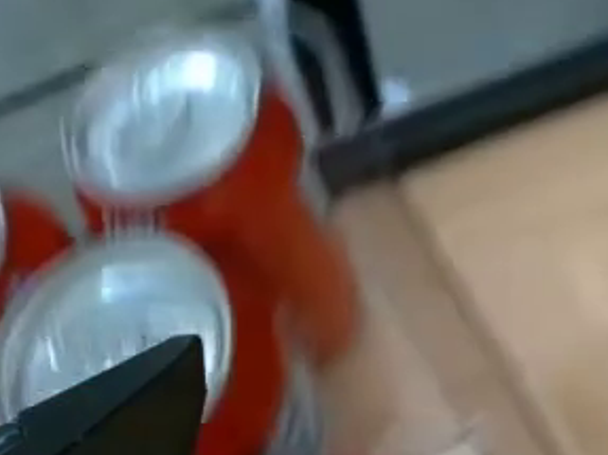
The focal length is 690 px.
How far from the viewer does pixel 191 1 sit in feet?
5.751

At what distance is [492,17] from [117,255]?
4.769 feet

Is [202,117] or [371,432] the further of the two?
[371,432]

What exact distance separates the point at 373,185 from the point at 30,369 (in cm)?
18.8

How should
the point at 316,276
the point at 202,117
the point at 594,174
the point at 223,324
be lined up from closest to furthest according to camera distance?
the point at 223,324, the point at 202,117, the point at 316,276, the point at 594,174

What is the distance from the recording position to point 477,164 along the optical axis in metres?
0.301

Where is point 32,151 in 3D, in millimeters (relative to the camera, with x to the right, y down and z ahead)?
(-609, -171, 1590)

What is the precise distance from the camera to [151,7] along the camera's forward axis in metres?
1.780

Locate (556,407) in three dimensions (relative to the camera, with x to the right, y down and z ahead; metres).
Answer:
(0.090, 0.064, 0.237)

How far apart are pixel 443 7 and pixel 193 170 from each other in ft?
4.832

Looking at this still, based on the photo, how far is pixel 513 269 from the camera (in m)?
0.270

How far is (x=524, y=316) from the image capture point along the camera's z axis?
258 mm

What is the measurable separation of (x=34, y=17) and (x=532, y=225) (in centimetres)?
187.1

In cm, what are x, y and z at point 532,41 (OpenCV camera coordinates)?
(46.9, -38.1, 138.8)

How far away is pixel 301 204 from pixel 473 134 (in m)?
0.139

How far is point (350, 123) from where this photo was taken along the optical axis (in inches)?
12.34

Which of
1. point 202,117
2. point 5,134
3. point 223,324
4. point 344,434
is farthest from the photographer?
point 5,134

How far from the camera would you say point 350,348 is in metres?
0.266

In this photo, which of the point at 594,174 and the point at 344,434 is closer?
the point at 344,434

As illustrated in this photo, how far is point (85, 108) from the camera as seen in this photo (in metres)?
0.194

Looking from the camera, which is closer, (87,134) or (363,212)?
(87,134)

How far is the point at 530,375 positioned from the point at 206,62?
0.516ft

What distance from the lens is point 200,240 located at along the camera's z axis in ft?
0.565
